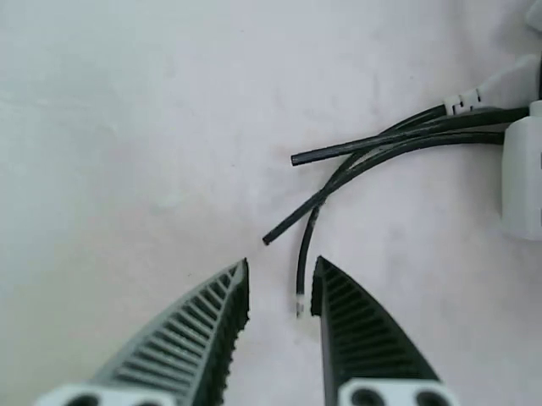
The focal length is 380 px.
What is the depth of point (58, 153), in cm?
20.3
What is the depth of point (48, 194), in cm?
20.0
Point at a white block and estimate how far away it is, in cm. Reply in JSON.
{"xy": [522, 178], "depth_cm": 15.0}
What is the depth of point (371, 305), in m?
0.105
